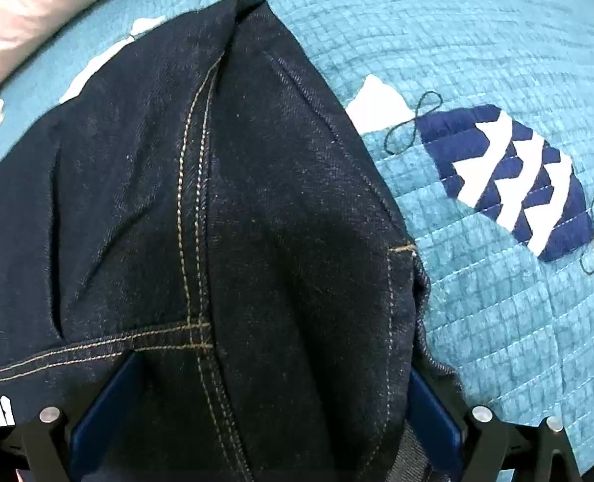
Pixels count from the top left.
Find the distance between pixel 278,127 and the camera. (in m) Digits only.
0.115

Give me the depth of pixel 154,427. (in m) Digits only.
0.089

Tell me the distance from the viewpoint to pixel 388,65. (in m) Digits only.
0.134

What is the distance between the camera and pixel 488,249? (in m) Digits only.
0.104

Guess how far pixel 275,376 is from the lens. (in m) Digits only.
0.090

